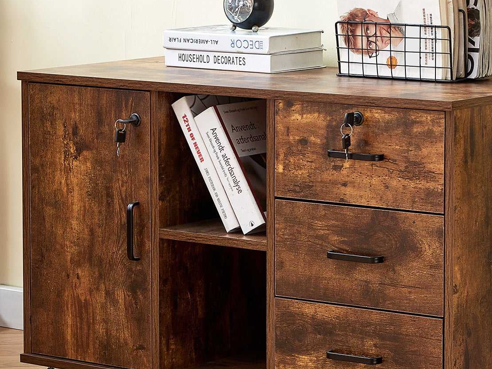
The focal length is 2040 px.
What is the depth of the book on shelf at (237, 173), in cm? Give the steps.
Edge pixels: (241, 102), (244, 234)
Actual span: about 24.9 cm
Span in the image = sqrt((244 - 241)^2 + (234 - 102)^2) = 132 px
Distance = focal length * actual span / span in the image = 2040 * 24.9 / 132 = 384.8 cm
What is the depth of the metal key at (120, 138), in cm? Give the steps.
Edge pixels: (118, 120), (117, 156)
Actual span: about 7.0 cm
Span in the image = sqrt((118 - 117)^2 + (156 - 120)^2) = 36 px
Distance = focal length * actual span / span in the image = 2040 * 7.0 / 36 = 396.7 cm
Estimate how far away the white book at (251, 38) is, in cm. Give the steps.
Edge pixels: (163, 35), (322, 43)
Actual span: about 31.7 cm
Span in the image = sqrt((322 - 163)^2 + (43 - 35)^2) = 159 px
Distance = focal length * actual span / span in the image = 2040 * 31.7 / 159 = 406.7 cm
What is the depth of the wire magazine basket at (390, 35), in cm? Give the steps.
Edge pixels: (338, 47), (454, 54)
Actual span: about 21.5 cm
Span in the image = sqrt((454 - 338)^2 + (54 - 47)^2) = 116 px
Distance = focal length * actual span / span in the image = 2040 * 21.5 / 116 = 378.1 cm
